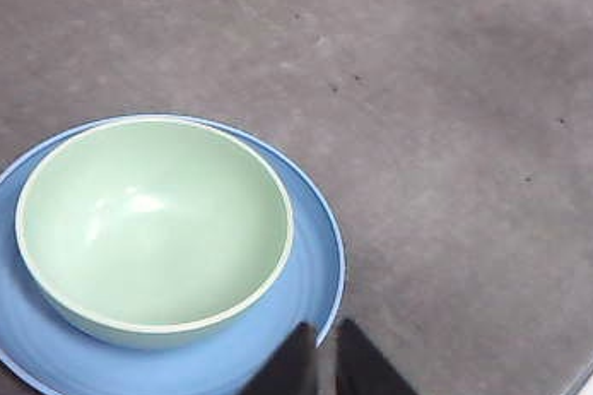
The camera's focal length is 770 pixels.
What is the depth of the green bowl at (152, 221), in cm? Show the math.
Actual size ≈ 14.0 cm
Opposite edges: (49, 296), (259, 156)
Size in pixels = √((259 - 49)² + (296 - 156)²) = 252 px
Distance = focal length × actual size / size in pixels = 770 × 14.0 / 252 = 42.8 cm
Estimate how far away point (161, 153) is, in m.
0.453
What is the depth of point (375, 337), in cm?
44.1
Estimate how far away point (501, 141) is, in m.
0.580
